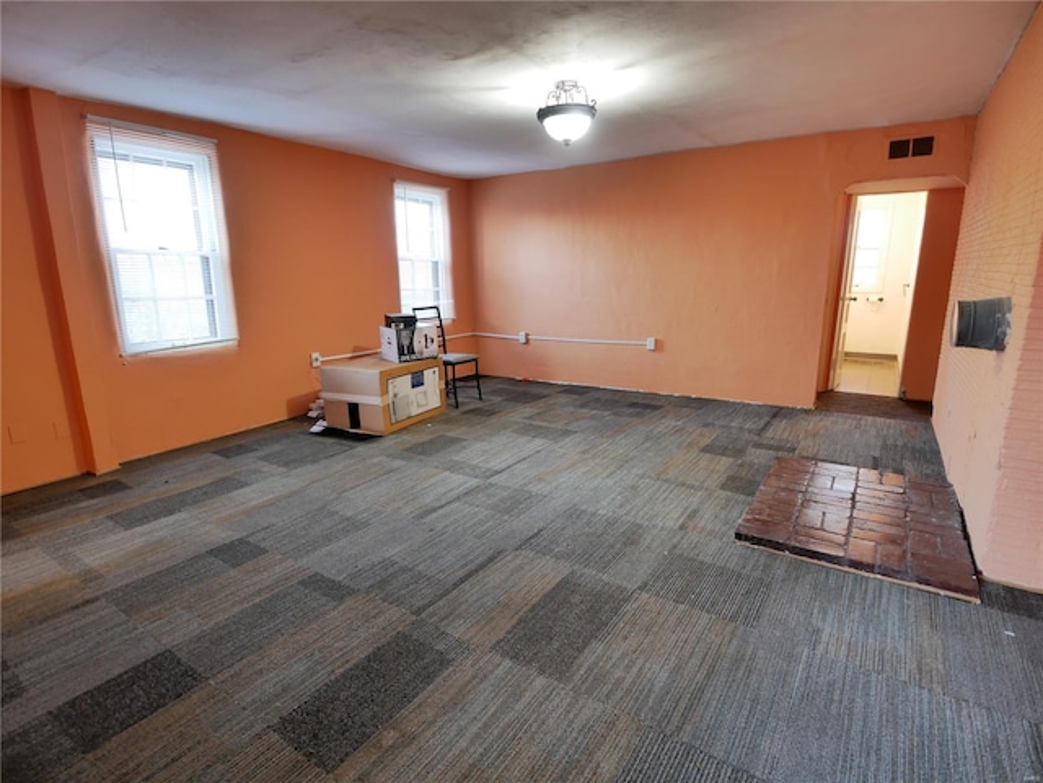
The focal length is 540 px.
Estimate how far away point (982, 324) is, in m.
2.395
